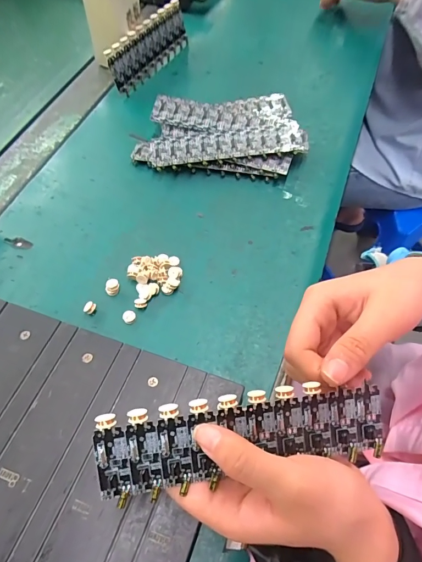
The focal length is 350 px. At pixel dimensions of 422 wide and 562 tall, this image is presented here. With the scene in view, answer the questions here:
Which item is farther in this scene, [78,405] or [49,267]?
[49,267]

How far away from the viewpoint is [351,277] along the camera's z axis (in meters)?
0.225

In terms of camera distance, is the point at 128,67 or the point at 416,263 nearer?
the point at 416,263

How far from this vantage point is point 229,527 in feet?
0.520

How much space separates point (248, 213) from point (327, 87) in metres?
0.261

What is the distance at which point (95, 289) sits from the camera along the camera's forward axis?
0.303 meters

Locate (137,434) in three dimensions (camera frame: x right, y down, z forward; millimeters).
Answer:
(-38, 79, 169)

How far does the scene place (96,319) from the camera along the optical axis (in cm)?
28.7

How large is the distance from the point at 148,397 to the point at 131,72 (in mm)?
399

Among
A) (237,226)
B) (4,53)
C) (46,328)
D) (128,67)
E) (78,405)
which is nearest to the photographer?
(78,405)

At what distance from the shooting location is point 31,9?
592 millimetres

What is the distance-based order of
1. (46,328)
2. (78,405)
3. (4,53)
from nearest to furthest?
(78,405) < (46,328) < (4,53)

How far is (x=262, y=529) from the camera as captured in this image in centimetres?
15.4

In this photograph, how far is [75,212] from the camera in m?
0.352

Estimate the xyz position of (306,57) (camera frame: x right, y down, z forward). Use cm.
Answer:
(13.1, -29.7, 51.3)

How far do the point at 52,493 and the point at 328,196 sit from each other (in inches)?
13.86

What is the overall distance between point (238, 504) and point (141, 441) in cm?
5.9

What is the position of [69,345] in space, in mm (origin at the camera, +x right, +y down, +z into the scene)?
(-106, 50, 259)

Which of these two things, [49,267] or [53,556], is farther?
[49,267]

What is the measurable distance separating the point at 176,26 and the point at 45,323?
43.7 cm

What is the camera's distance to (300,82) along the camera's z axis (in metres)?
0.485

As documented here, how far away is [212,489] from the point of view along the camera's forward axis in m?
0.168

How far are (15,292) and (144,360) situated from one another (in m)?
0.136
